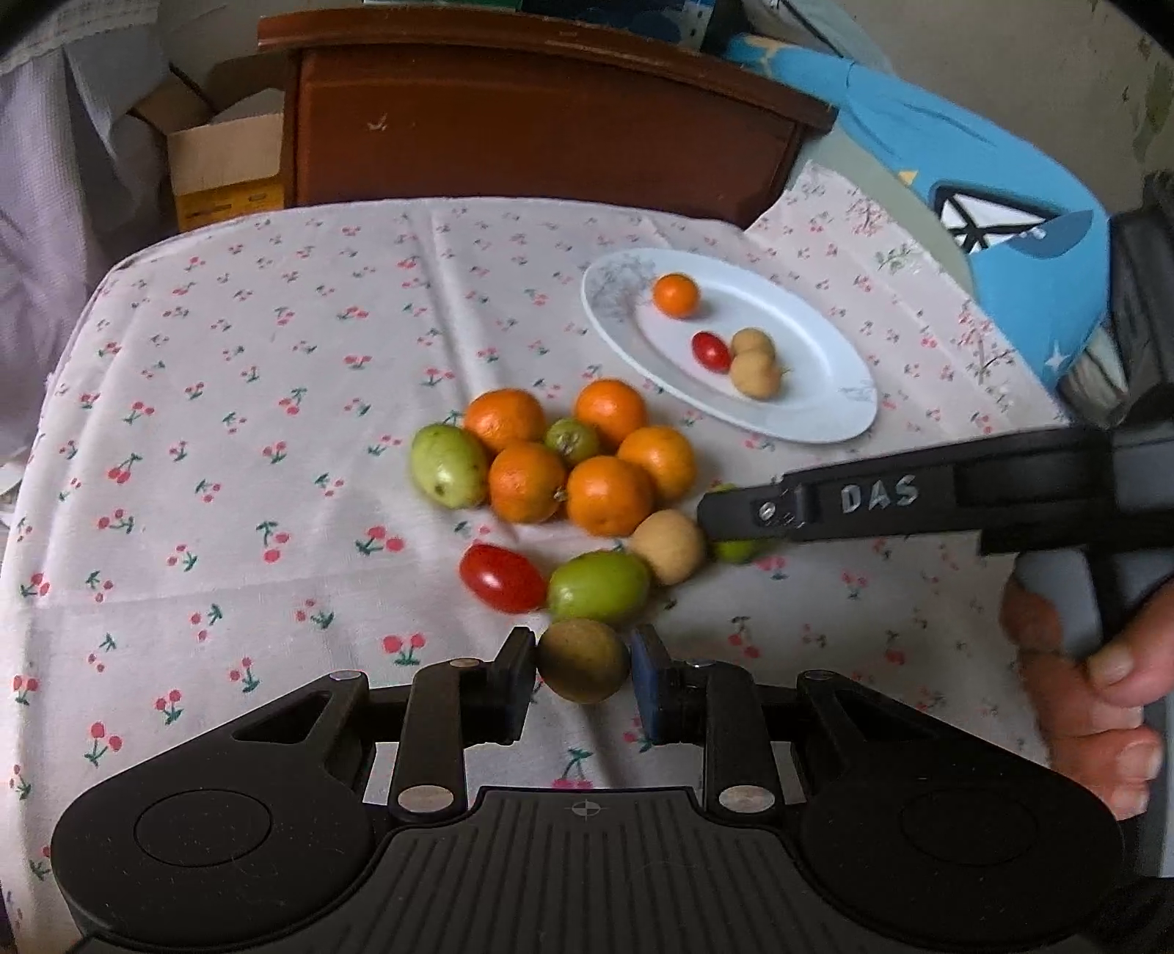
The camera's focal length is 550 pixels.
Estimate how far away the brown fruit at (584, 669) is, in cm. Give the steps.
True size ≈ 2.4 cm
Endpoints: (584, 618), (584, 704)
Apparent size = 704 - 618 = 86 px
Depth = focal length * true size / apparent size = 550 * 2.4 / 86 = 15.3 cm
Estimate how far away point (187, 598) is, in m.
0.15
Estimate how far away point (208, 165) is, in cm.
35.6
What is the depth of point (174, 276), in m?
0.27
